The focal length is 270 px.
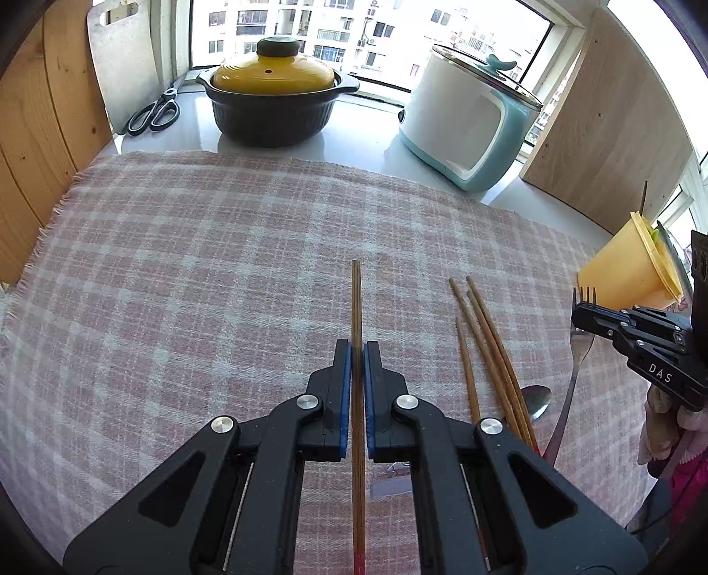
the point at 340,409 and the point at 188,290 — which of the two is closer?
the point at 340,409

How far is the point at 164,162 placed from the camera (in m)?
0.234

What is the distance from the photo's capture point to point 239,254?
0.662ft

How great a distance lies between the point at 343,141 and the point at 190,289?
255mm

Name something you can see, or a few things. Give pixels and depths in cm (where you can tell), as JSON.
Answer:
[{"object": "fork", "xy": [581, 346]}, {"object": "checked cloth", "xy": [177, 266], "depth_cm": 18.3}, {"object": "spoon", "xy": [538, 400], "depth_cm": 18.6}, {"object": "single chopstick", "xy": [357, 300]}]

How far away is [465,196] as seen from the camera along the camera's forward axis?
315 mm

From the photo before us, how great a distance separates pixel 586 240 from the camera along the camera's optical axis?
1.251 ft

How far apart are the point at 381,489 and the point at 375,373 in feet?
0.378

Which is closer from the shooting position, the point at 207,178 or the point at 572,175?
the point at 207,178

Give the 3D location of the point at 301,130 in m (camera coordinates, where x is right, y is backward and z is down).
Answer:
(-0.061, -0.275, -0.170)

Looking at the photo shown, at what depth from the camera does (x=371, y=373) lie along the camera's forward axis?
0.307ft

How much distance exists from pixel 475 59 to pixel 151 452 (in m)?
0.567

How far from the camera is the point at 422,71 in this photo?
26.0 cm

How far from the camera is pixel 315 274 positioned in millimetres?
209

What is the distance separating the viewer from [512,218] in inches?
12.44

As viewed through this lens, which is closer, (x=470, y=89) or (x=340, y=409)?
(x=340, y=409)

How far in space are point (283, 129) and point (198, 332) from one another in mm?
223

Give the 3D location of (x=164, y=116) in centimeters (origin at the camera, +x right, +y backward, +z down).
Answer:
(-28.7, -28.0, -24.6)
